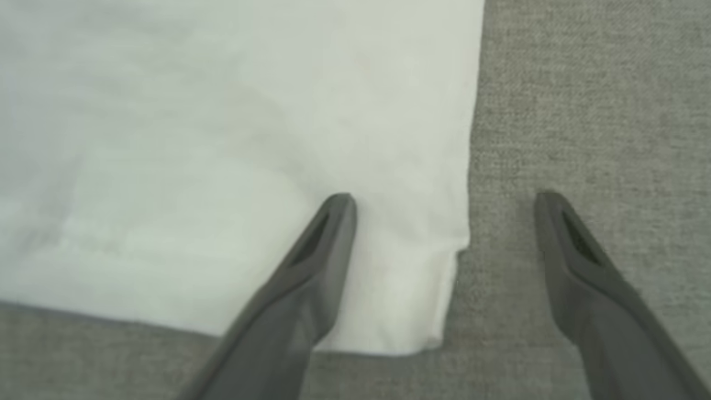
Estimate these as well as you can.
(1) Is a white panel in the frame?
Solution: yep
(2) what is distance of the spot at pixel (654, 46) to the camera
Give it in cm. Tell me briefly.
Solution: Roughly 10 cm from the viewpoint.
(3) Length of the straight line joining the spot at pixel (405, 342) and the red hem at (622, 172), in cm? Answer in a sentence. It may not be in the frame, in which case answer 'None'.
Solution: None
